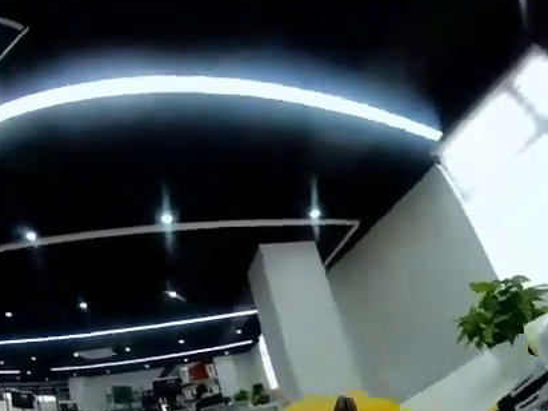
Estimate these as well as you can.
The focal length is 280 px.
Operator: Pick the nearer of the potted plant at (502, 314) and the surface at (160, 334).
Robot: potted plant at (502, 314)
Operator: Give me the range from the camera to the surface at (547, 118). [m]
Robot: 1.42
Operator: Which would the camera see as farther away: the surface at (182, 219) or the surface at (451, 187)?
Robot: surface at (182, 219)
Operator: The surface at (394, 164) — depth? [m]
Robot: 2.75
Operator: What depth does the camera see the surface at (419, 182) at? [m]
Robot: 2.71
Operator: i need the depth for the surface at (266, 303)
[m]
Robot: 2.96
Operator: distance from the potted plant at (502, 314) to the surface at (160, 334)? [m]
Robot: 5.49
